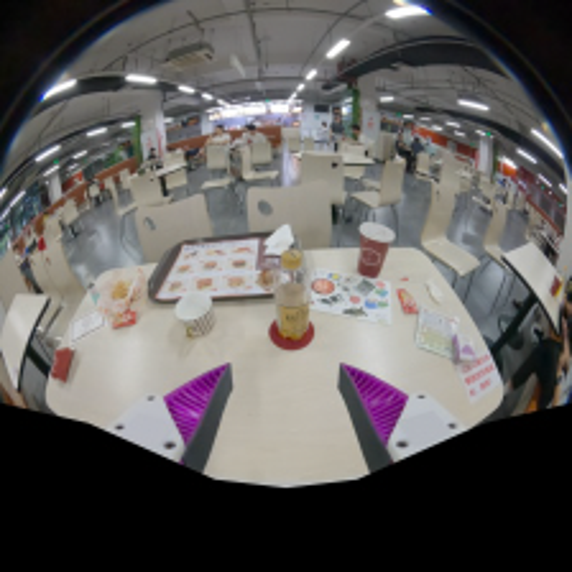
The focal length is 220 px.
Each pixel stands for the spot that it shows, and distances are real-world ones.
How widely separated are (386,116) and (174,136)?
23.165 feet

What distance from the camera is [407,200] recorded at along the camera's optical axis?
3526 mm

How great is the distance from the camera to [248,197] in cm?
79.7

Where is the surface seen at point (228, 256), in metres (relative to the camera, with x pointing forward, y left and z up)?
(0.635, 0.172, 0.082)

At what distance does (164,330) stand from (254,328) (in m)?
0.21

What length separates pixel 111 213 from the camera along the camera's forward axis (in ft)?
12.42

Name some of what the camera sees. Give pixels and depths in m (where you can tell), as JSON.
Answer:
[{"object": "cream table", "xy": [282, 409], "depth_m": 0.318}, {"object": "small white cup", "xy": [195, 315], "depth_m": 0.402}, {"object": "clear bottle", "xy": [292, 300]}, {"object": "red paper cup", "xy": [376, 248], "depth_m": 0.494}, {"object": "snack packet", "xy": [113, 300], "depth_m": 0.456}, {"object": "tray", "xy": [213, 266], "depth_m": 0.600}]

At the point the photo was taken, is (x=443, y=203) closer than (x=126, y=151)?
Yes

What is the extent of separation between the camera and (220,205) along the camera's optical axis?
3180mm

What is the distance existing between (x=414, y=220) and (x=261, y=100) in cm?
650.8

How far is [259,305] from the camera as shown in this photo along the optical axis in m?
0.50

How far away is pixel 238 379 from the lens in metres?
0.36

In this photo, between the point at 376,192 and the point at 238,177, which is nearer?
the point at 376,192

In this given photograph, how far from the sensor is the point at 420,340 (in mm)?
399

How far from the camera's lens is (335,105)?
223.84 inches

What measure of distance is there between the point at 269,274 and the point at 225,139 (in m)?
4.04

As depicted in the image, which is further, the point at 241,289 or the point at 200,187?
the point at 200,187

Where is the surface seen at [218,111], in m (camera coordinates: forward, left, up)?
(5.452, 2.315, 5.822)
